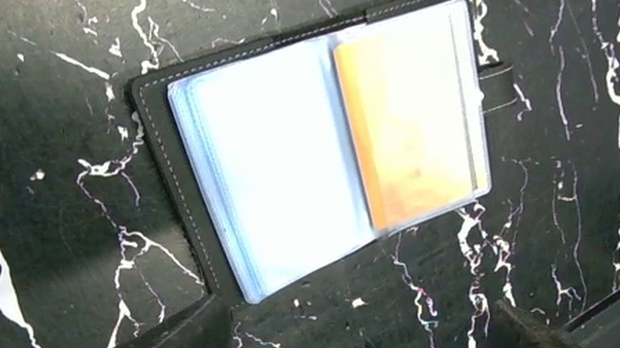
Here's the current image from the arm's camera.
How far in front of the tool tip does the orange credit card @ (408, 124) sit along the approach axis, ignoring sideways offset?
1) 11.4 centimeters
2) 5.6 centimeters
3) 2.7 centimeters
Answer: 1) 11.4 centimeters
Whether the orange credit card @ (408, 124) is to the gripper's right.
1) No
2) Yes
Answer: 2) Yes
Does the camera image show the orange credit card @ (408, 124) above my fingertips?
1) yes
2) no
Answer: 1) yes
